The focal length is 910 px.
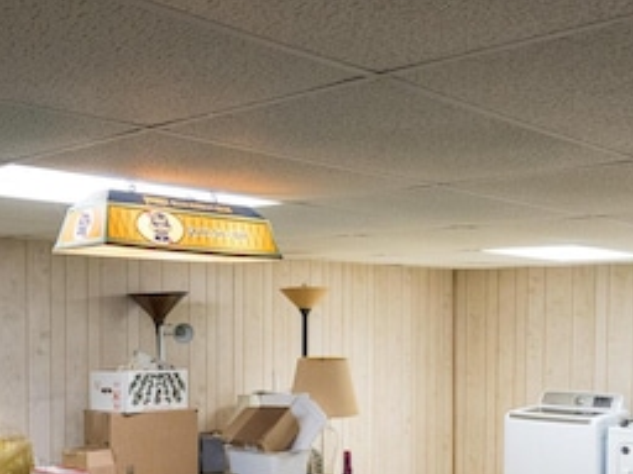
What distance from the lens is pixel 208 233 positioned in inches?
97.8

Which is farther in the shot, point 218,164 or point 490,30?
point 218,164

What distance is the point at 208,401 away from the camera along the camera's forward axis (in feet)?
17.1

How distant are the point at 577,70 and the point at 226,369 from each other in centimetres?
400

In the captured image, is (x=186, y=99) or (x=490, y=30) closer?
(x=490, y=30)

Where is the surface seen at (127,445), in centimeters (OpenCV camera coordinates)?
(-91, 100, 423)

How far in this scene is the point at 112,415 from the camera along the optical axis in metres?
4.22

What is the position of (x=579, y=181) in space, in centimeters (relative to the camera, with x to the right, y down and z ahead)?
(73, -15, 275)

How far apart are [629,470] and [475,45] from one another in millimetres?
4980

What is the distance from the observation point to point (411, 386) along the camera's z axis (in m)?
6.85

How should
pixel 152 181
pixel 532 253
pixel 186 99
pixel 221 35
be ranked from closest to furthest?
pixel 221 35 < pixel 186 99 < pixel 152 181 < pixel 532 253

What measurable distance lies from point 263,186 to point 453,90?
1096 millimetres

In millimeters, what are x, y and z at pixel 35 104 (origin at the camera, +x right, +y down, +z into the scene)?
(-516, -243, 1664)

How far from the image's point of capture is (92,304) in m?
4.53

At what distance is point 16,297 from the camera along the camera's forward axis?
417cm

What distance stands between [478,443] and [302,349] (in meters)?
2.12

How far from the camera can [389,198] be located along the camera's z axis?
3.05 meters

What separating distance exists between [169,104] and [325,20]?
0.51 m

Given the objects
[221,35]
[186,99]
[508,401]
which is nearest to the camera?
[221,35]

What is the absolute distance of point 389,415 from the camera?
660 cm

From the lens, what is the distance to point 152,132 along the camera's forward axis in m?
1.94

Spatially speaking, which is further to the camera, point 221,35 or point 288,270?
point 288,270

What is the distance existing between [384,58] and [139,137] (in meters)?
0.70
